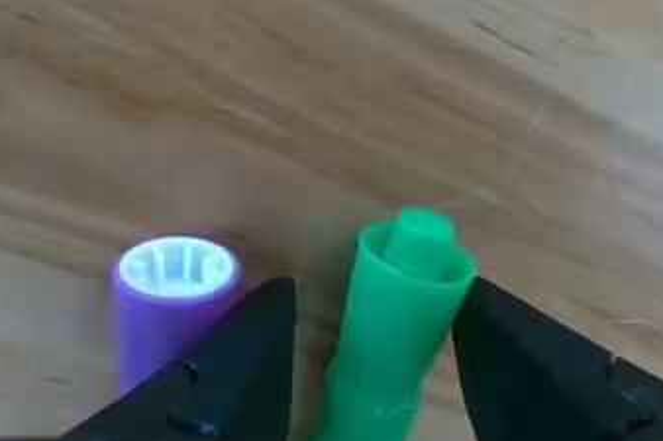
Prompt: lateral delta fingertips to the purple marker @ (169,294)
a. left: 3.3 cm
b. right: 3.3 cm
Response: a. left: 3.3 cm

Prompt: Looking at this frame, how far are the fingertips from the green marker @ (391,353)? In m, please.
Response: 0.011 m

